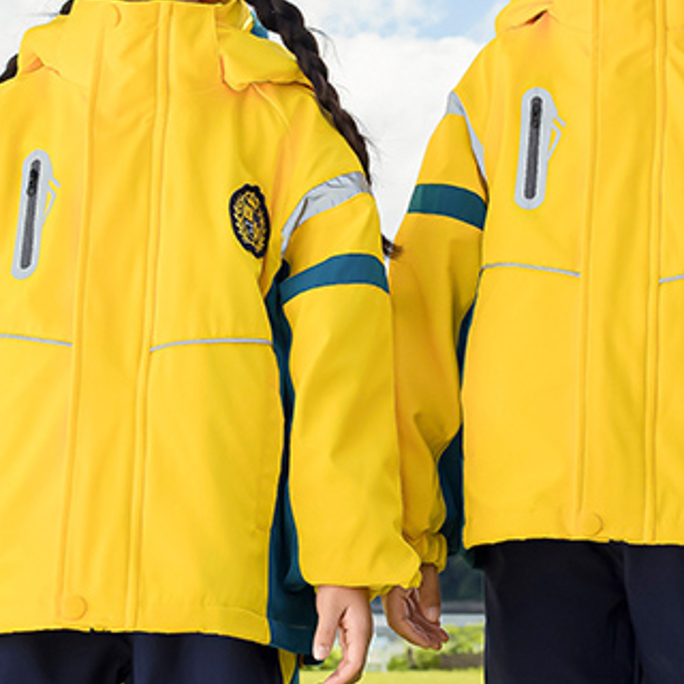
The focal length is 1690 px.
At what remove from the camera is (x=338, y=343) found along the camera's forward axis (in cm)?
224

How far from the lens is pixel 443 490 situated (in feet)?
7.93

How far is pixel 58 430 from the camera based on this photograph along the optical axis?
2232 mm

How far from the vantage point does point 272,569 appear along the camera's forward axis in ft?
7.26

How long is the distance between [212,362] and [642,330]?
1.93 feet

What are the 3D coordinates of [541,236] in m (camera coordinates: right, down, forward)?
(0.28, -0.15, 2.39)

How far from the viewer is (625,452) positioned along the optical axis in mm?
2277

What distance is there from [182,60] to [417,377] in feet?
1.79

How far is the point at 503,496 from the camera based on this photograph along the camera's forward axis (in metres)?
2.31

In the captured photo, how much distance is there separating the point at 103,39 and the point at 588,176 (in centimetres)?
70

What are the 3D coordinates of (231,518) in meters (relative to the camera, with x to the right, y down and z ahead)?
(-0.14, 0.23, 2.18)

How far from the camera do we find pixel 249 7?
2.53m

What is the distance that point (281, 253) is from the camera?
7.77 feet

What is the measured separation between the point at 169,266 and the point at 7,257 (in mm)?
245

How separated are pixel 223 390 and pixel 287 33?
59cm

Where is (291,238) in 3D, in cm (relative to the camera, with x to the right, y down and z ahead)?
(-7, -14, 236)

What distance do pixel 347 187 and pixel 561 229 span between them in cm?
30

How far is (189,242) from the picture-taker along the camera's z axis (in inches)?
90.1
